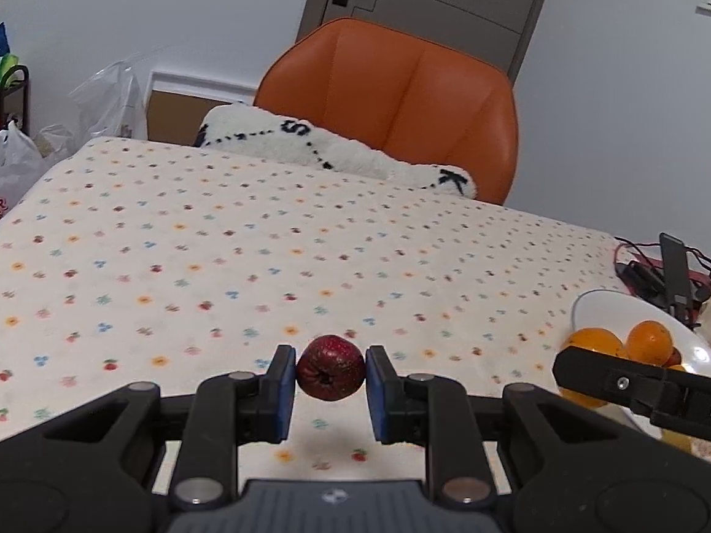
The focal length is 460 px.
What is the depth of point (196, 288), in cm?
27.2
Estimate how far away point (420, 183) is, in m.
0.721
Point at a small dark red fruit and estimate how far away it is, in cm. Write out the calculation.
Pixel: (332, 365)
Edges: (314, 397), (348, 341)
Size in pixels = sqrt((348 - 314)^2 + (397 - 341)^2) = 66 px
True size ≈ 2.3 cm
Distance from the camera = focal length * true size / size in pixels = 460 * 2.3 / 66 = 16.0 cm
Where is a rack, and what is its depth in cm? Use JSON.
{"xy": [5, 91], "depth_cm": 121.7}
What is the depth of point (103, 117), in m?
1.310
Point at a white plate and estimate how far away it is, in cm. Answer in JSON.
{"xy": [612, 310], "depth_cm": 33.2}
